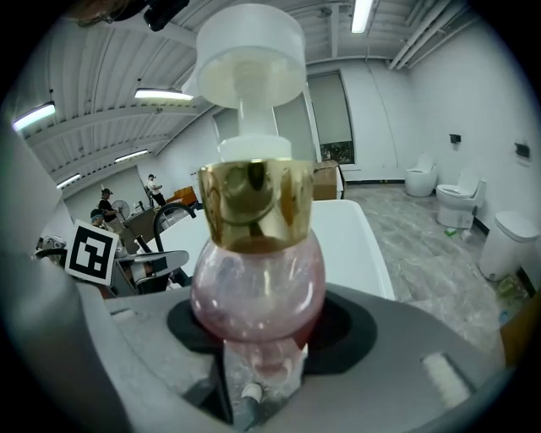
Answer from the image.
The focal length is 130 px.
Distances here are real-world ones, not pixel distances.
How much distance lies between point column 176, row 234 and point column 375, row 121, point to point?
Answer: about 370.1 centimetres
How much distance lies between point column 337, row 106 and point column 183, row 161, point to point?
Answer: about 513.8 centimetres
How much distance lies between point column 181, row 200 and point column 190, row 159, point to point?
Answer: about 150.6 centimetres
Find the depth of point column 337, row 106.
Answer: about 203.2 centimetres
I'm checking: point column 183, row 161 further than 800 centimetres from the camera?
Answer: no
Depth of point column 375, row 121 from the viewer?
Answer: about 178.8 centimetres
